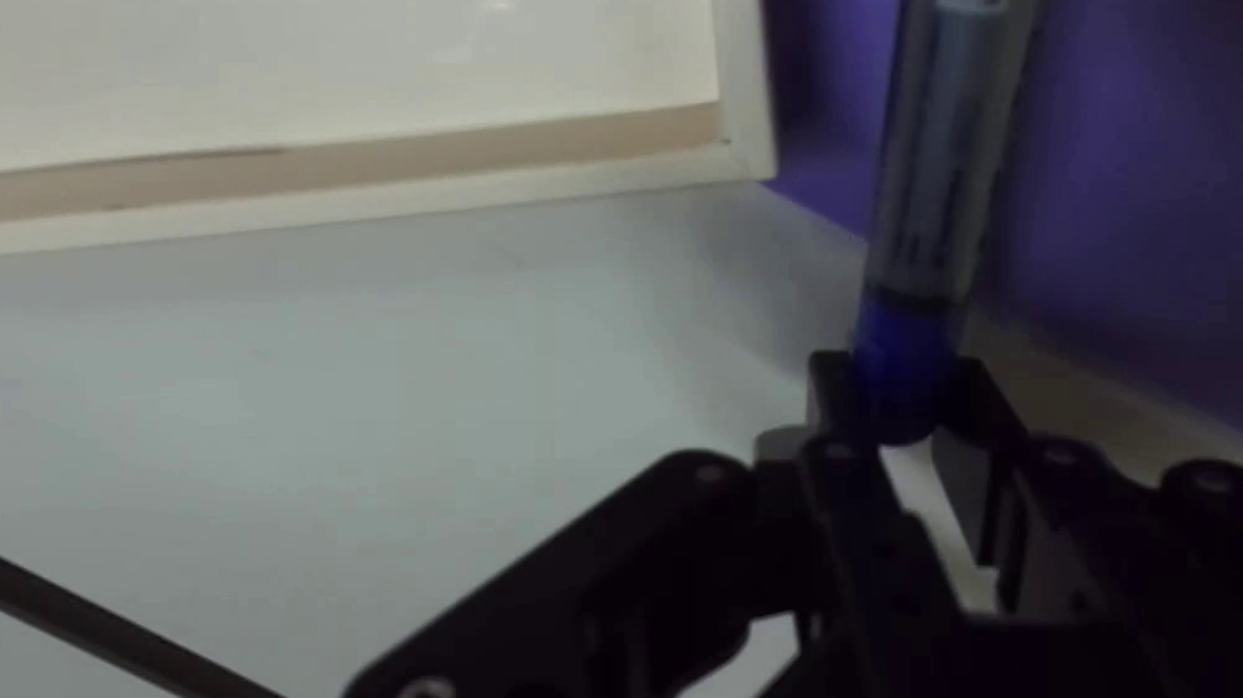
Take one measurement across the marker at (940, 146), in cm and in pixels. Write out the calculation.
True size ≈ 1.7 cm
Edges: (885, 134), (1003, 160)
Size in pixels = √((1003 - 885)² + (160 - 134)²) = 121 px
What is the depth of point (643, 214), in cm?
17.2
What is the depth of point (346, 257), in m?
0.18
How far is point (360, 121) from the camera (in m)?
0.16
